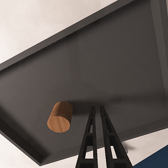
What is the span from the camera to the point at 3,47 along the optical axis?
14.9 centimetres

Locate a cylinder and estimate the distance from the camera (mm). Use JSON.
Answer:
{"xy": [60, 117], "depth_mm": 151}

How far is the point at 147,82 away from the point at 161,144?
0.561 ft

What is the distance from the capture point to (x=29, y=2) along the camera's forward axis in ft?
0.41

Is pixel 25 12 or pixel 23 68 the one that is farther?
pixel 23 68

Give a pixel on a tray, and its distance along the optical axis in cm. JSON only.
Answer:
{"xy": [84, 78], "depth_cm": 16.2}

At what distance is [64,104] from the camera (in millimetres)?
175

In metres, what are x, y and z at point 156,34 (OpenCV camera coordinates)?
(0.092, -0.062, 0.131)

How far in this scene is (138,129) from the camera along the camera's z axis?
0.20 meters

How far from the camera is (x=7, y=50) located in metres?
0.15

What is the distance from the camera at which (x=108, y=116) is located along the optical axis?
19.4 centimetres

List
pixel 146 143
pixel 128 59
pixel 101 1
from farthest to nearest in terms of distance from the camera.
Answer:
pixel 146 143, pixel 128 59, pixel 101 1

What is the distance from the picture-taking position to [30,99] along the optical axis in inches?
7.18

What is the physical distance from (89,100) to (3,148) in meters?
0.23

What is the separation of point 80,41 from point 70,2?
4.3 centimetres

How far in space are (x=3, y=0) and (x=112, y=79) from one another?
166mm

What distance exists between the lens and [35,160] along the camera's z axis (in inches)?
9.15

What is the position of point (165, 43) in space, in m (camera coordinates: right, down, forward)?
(0.097, -0.048, 0.122)

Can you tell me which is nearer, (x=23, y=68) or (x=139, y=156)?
(x=23, y=68)
